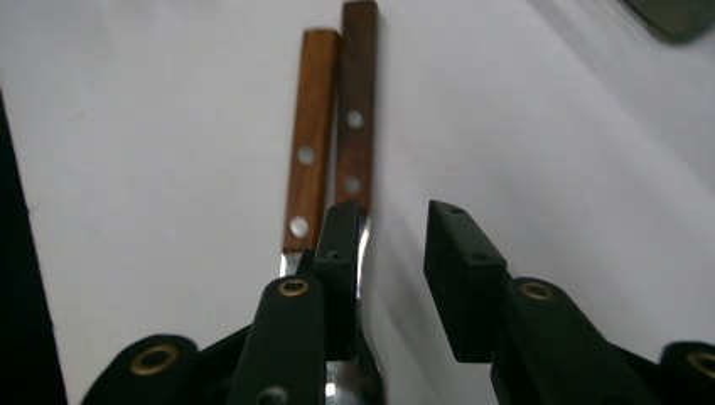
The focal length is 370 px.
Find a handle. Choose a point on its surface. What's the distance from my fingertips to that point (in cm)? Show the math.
Where the fingertips would meet: pixel (386, 230), depth ≈ 11.2 cm
Handle: pixel (321, 39), depth ≈ 15.1 cm
Forward = object depth − fingertip depth = 15.1 − 11.2 = 3.9 cm
Right of the fingertips ≈ -2.4 cm
Down from the fingertips ≈ -7.6 cm
Total distance = √(forward² + right² + down²) = √(3.9² + (-2.4)² + (-7.6)²) = 8.9 cm
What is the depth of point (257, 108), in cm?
15.6
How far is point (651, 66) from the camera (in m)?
0.144
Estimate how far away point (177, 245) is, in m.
0.140
